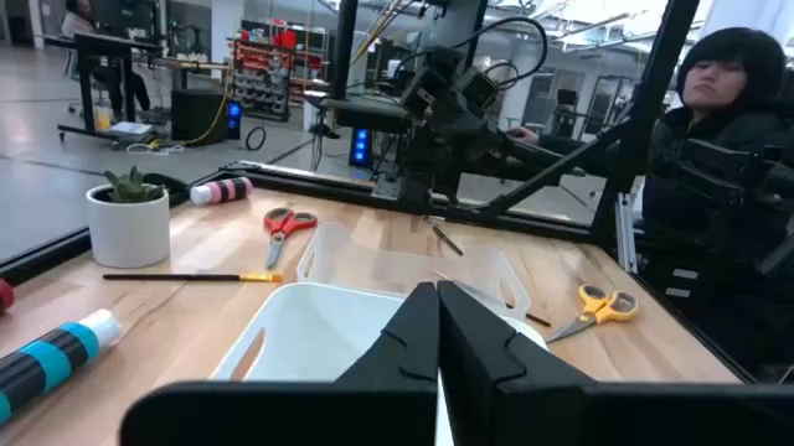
Operator: Gripper needs to go left or right to reach the potted plant at pixel (x=128, y=203)?
Robot: left
